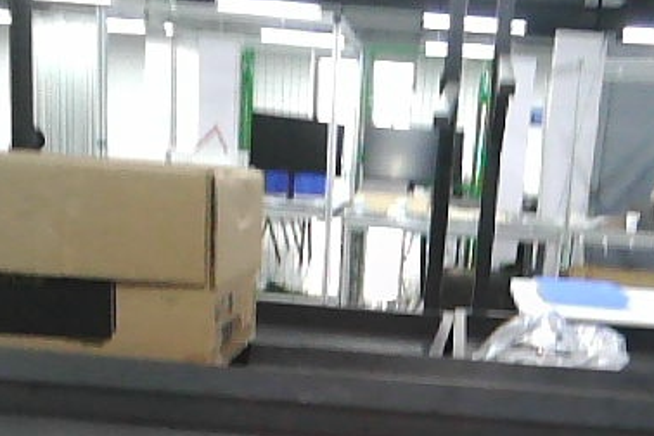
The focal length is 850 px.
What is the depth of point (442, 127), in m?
1.696
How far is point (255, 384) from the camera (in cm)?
98.6
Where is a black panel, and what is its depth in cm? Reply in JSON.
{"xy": [11, 303], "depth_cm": 101.6}
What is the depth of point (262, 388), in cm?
98.7
